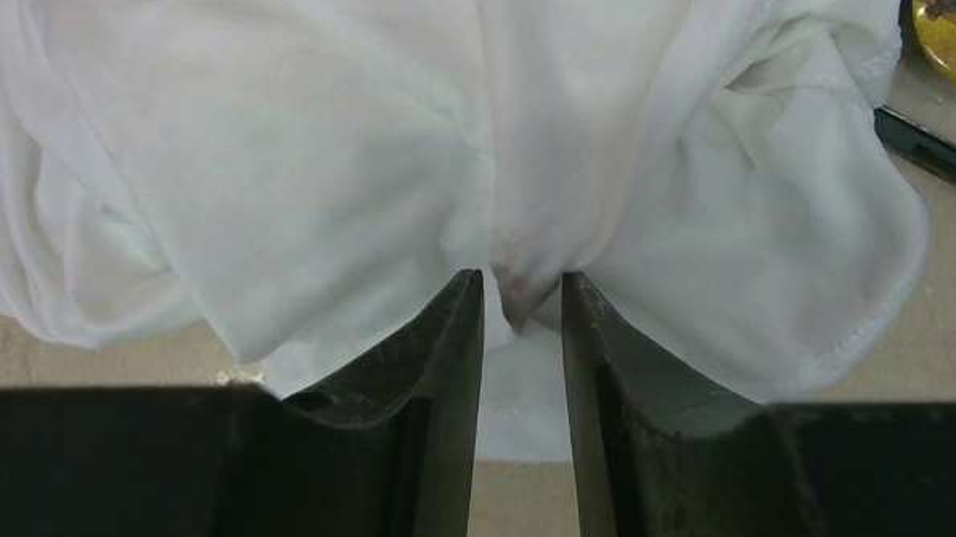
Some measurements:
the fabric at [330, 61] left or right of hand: left
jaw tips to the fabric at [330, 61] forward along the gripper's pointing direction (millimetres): 36
